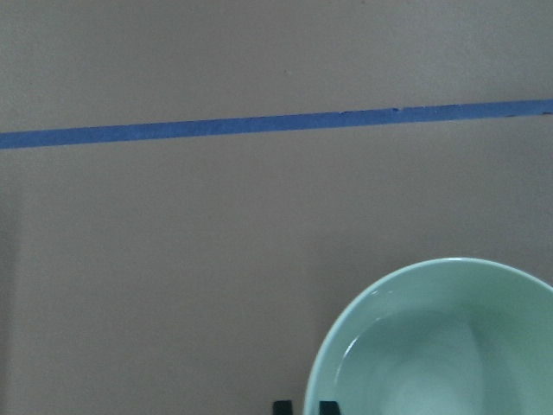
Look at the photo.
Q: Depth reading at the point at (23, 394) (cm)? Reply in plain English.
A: It's 18.0 cm away.
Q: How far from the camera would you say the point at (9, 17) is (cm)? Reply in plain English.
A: 24.1 cm or so.
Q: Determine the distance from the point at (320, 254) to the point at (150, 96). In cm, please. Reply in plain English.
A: My estimate is 13.0 cm.
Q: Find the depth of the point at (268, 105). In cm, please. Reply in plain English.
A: Depth: 22.8 cm.
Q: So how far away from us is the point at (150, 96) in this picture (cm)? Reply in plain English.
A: Maybe 22.7 cm.
